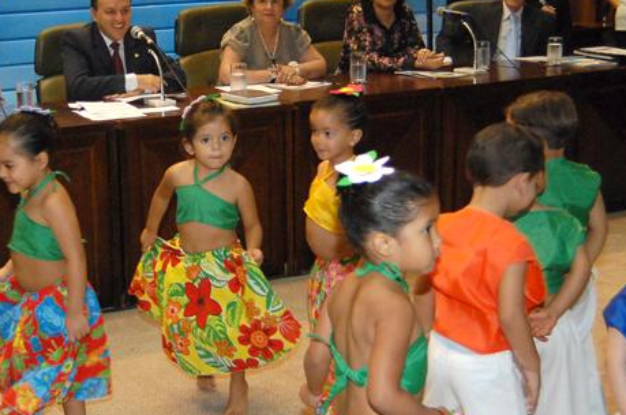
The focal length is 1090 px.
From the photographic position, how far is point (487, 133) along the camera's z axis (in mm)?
2501

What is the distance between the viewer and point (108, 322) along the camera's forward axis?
14.2 feet

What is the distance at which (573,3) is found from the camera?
8.82 meters

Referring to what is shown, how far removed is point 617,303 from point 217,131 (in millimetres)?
1383

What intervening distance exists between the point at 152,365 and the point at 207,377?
32 cm

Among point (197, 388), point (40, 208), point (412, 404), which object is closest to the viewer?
point (412, 404)

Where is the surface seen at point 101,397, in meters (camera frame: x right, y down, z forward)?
(-0.64, 0.58, 3.27)

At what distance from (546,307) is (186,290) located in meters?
1.07

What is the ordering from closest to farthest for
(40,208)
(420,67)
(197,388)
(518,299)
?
(518,299), (40,208), (197,388), (420,67)

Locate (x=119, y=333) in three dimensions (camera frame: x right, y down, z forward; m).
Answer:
(-0.75, 0.49, 4.20)

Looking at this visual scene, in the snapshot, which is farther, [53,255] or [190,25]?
[190,25]

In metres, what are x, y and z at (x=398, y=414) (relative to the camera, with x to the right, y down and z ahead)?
(0.15, 0.36, 1.97)

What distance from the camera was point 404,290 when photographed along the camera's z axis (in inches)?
79.6

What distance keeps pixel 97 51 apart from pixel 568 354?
106 inches

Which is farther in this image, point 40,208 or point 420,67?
point 420,67

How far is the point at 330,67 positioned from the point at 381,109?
1478mm

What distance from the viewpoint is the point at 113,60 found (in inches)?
192

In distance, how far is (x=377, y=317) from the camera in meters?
1.97

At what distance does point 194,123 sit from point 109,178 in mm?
1177

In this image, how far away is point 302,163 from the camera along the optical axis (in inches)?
186

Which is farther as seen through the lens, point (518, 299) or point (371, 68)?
point (371, 68)

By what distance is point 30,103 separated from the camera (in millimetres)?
4256

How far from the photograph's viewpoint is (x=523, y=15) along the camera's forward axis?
605 cm
